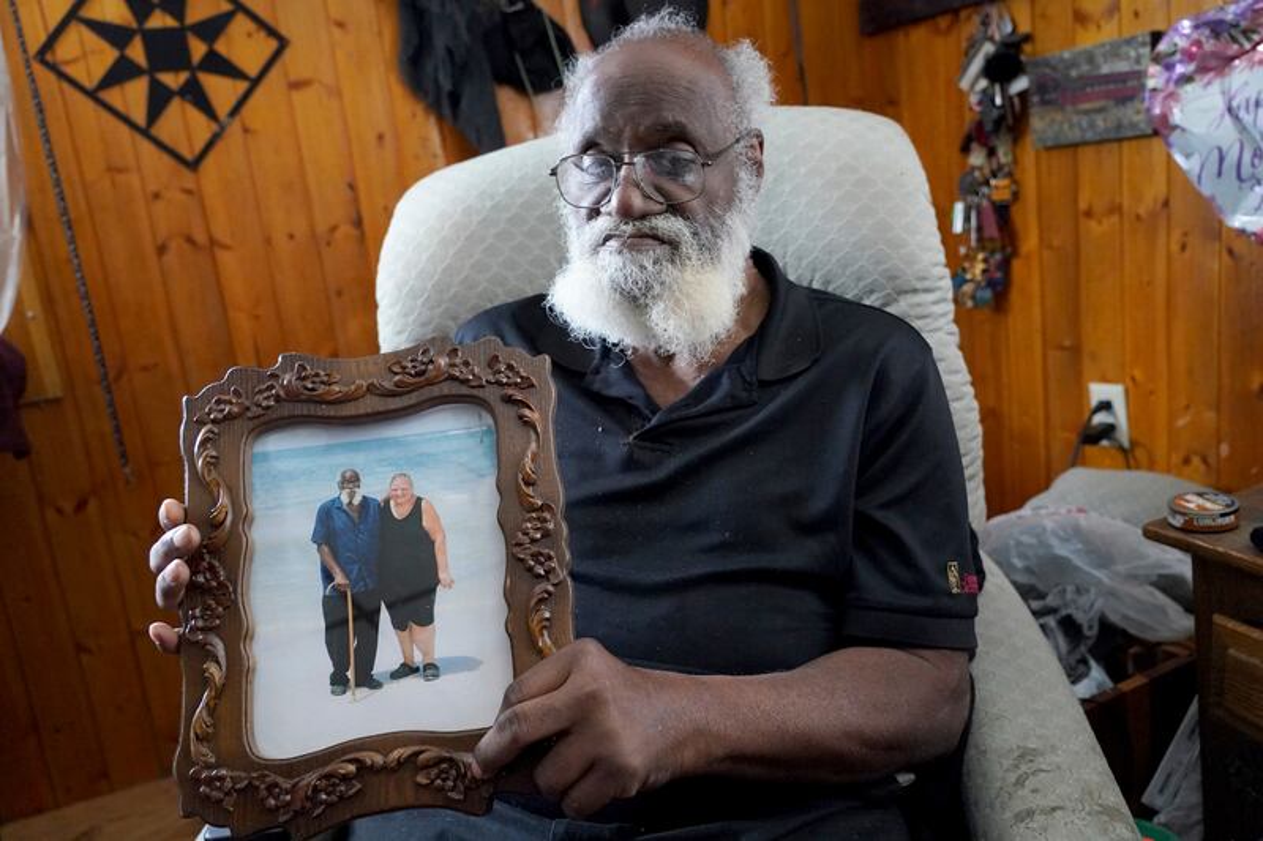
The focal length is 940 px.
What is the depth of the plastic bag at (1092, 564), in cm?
157.8
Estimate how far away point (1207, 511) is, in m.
1.19
